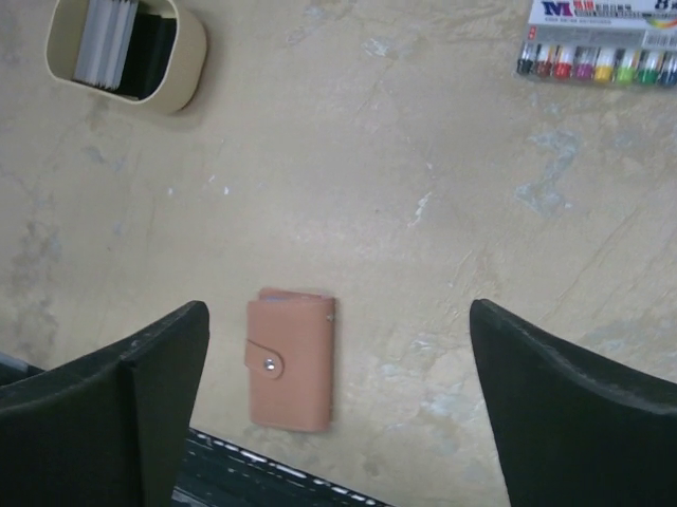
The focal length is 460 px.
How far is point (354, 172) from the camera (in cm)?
37.1
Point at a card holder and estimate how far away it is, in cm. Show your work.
Pixel: (289, 356)
Edge pixels: (287, 428), (291, 291)
Size in the image = √((291 - 287)² + (428 - 291)²) = 137 px
Physical size ≈ 11.2 cm
Distance from the camera = focal length × physical size / size in the image = 460 × 11.2 / 137 = 37.6 cm
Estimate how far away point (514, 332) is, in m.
0.112
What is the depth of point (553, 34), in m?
0.298
